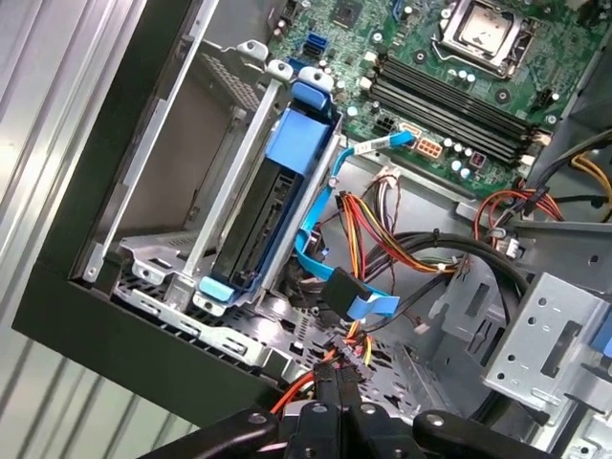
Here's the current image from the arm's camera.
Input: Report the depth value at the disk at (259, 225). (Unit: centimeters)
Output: 19.2 cm.
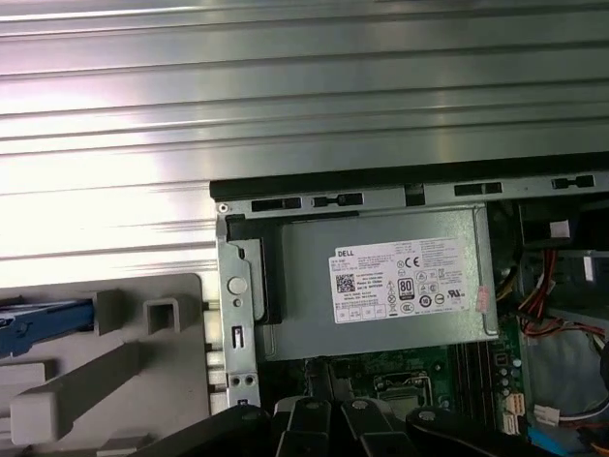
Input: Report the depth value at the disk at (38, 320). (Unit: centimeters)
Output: 25.4 cm.
